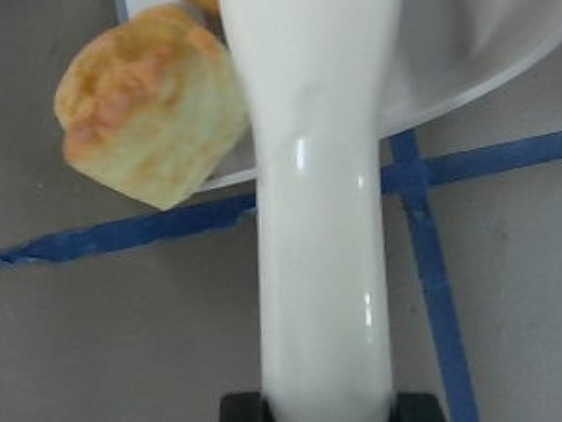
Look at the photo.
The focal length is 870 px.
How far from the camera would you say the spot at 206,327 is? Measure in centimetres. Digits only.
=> 29
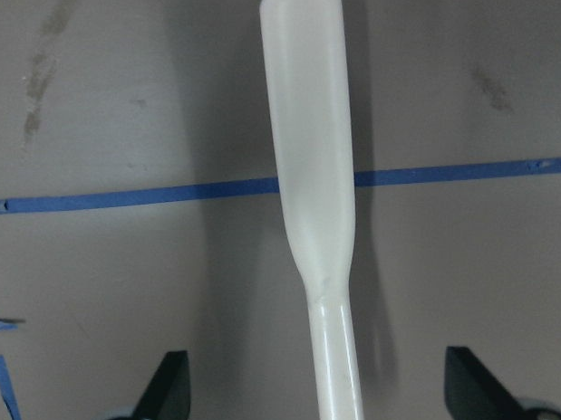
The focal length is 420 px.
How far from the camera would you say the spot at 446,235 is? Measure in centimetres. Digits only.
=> 28
